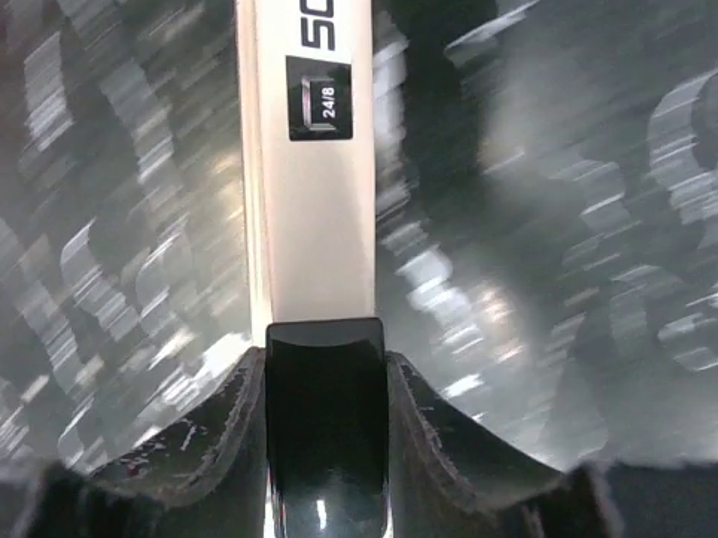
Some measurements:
the point at 133,139 distance to camera ... 18.1 cm.
camera range to the point at 419,207 ... 18.0 cm.
the point at 112,133 depth estimate ... 18.1 cm.
the point at 338,520 depth (from camera) ... 13.3 cm.
closer: the point at 444,537 or the point at 301,331 ... The point at 444,537.
the point at 367,221 depth from viewpoint ... 12.8 cm.
true distance the point at 338,520 to the point at 444,537 ... 6.4 cm.
